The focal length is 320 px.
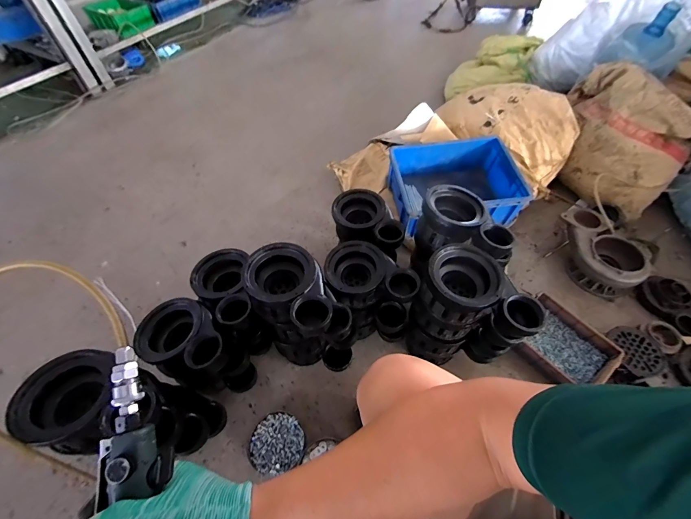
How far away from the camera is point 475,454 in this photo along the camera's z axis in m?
0.28

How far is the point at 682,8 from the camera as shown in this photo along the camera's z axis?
109.7 centimetres

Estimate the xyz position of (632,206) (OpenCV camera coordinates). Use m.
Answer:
(0.980, -0.181, 1.080)

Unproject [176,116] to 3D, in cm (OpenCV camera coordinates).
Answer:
(-83.4, -70.5, 156.4)

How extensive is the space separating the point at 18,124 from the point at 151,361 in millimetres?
1740

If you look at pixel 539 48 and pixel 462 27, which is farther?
pixel 462 27

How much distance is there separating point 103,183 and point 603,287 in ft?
5.77

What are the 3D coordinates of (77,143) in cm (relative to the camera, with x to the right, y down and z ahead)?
(-114.5, -49.6, 135.4)

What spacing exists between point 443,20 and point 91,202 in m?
2.43

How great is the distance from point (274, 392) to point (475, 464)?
2.127 feet

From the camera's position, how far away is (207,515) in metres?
0.25

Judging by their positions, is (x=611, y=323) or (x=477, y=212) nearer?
(x=477, y=212)

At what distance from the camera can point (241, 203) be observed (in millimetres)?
1266

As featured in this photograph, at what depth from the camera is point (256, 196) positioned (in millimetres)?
1303

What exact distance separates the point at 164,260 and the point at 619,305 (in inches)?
57.11

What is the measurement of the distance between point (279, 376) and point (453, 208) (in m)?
0.62

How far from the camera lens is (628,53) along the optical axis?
115.3 centimetres

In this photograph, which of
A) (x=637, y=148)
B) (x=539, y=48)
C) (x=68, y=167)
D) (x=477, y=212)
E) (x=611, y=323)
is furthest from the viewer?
(x=539, y=48)

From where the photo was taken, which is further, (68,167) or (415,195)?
(68,167)

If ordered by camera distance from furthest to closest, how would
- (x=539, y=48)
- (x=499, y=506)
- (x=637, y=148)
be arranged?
(x=539, y=48) > (x=637, y=148) > (x=499, y=506)

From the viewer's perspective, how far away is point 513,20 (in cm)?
213.4

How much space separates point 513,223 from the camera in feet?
3.69

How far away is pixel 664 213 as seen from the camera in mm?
1121
